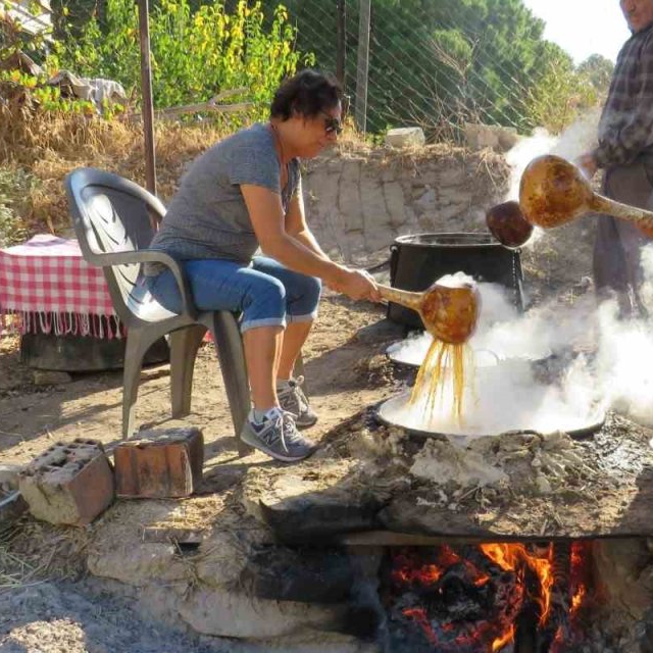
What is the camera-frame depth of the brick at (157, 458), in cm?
317.4
